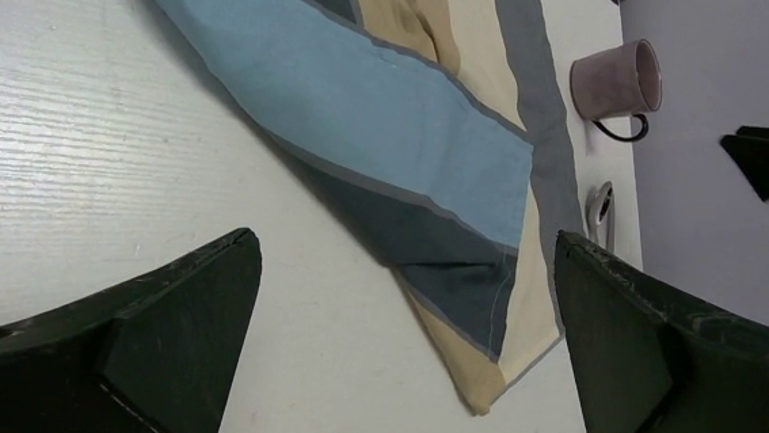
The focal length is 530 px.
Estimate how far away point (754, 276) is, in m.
0.746
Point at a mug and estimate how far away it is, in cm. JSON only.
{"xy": [616, 82], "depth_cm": 63.3}
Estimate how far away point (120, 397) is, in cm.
8.2
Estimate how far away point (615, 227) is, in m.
0.728
